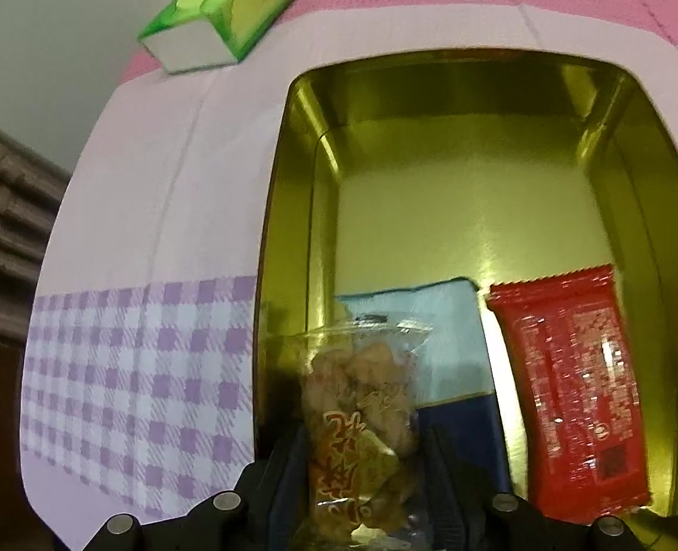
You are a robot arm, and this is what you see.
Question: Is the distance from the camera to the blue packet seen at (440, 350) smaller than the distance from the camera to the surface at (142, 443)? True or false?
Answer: true

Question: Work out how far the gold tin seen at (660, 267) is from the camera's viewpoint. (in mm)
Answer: approximately 128 mm

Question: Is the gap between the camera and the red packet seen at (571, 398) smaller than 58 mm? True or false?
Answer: false

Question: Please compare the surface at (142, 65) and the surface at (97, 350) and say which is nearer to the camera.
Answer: the surface at (97, 350)

